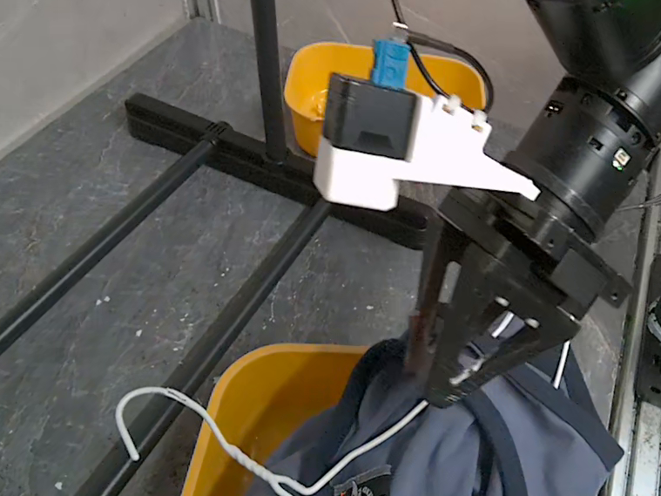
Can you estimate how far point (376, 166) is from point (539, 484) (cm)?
20.1 centimetres
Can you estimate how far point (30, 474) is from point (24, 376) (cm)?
8.8 centimetres
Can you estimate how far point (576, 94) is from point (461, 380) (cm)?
13.6 centimetres
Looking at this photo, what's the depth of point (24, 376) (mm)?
562 millimetres
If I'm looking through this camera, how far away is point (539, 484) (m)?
0.312 metres
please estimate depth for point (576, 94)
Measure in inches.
9.8 inches
